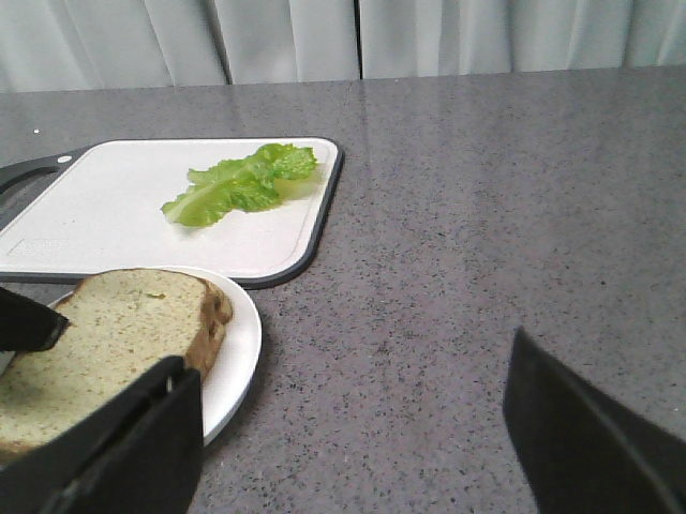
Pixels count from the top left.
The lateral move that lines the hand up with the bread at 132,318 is 0.139 meters to the left.
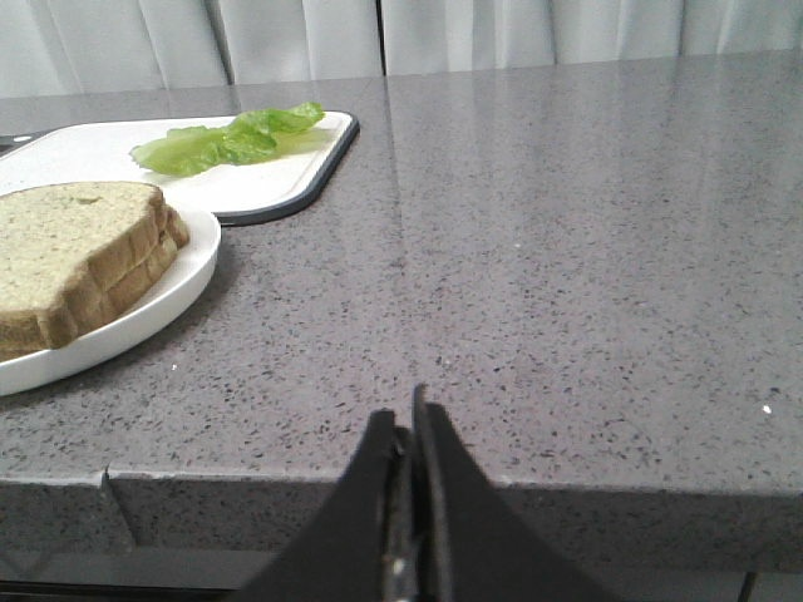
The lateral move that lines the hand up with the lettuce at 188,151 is 0.163 meters to the left.
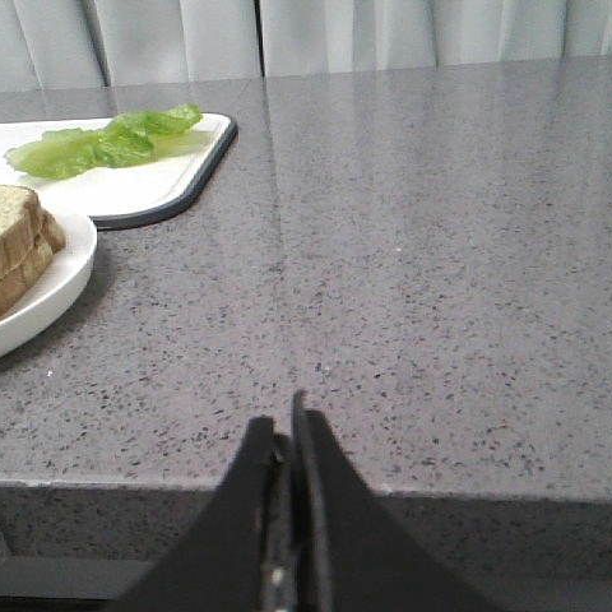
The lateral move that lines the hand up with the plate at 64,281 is 0.101 meters to the left.
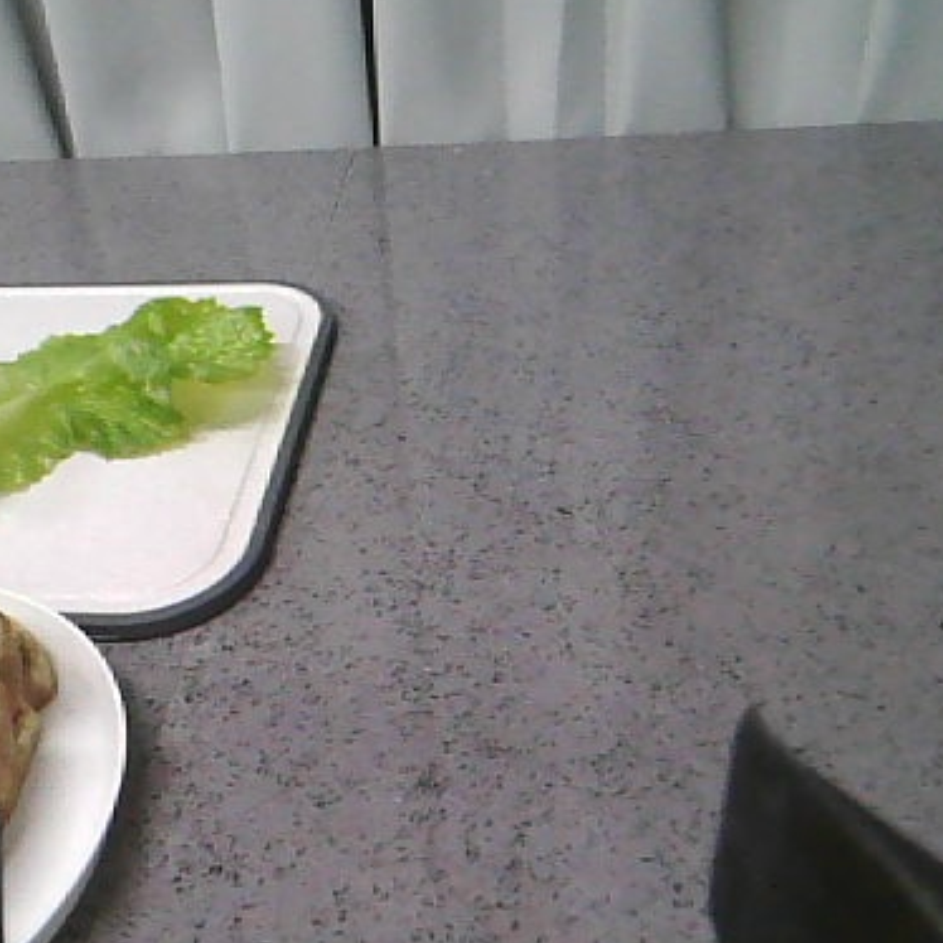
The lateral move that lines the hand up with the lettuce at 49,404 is 0.118 meters to the left.
